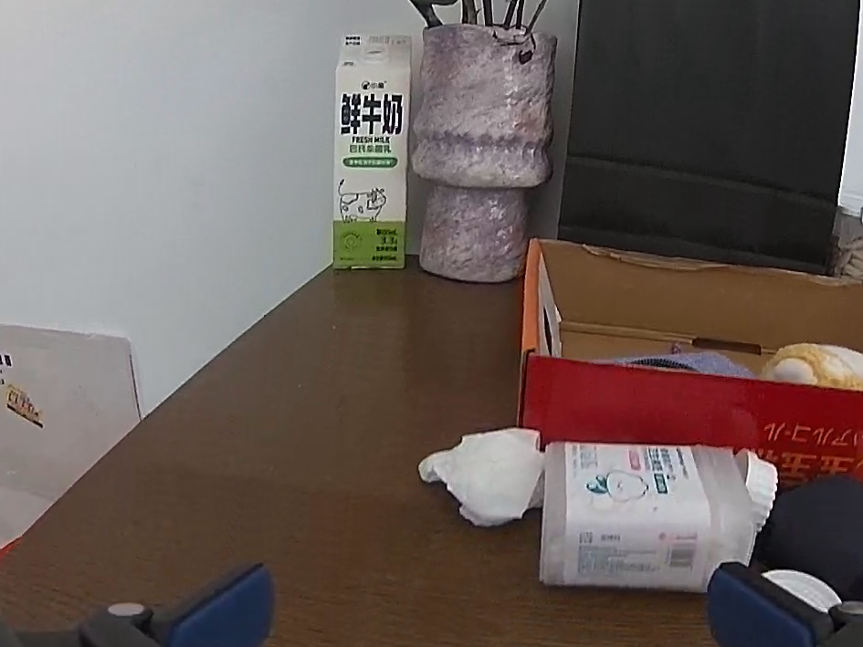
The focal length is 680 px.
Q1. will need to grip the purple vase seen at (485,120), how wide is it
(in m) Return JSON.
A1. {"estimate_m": 0.126}

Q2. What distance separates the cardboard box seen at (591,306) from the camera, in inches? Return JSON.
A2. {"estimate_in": 20.9}

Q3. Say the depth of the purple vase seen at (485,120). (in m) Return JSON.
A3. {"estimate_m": 0.568}

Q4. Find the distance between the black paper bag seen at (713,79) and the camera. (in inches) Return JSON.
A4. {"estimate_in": 21.3}

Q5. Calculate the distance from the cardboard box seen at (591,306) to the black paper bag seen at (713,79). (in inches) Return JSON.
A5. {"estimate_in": 9.7}

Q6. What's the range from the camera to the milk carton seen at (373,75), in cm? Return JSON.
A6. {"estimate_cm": 59.0}

